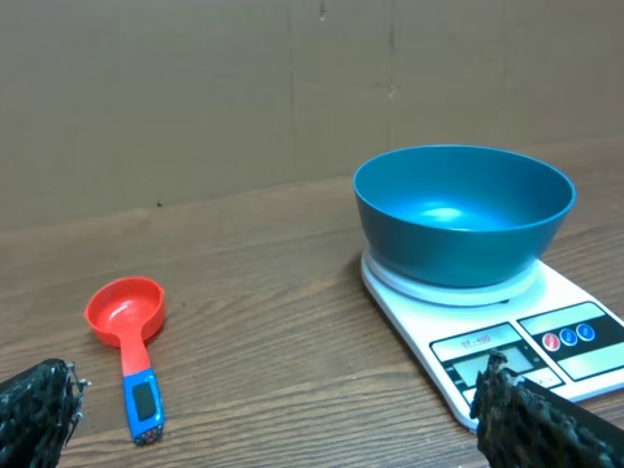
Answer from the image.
### What is the distance between the camera and the brown cardboard wall at (187, 90)? (in centimeters) Number only.
53.4

### How long would a straight line from the spot at pixel (611, 338) to the brown cardboard wall at (187, 90) be? (in centimeters) Number only.
50.4

### I'm checking: the white scale at (538, 345) further than 60 centimetres from the camera? Write 1 for yes and 0 for no.
0

